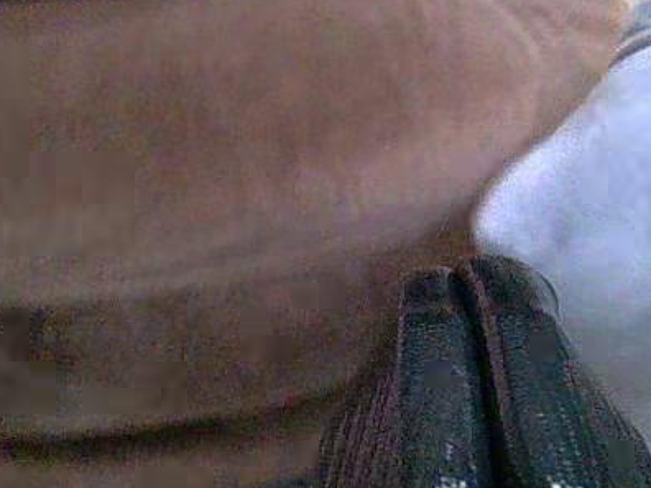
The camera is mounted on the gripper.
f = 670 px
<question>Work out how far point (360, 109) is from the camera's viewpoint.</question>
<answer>It's 367 millimeters away.</answer>
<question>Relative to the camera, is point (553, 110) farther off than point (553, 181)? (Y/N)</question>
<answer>Y</answer>
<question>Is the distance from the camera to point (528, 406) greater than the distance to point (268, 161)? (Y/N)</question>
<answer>N</answer>
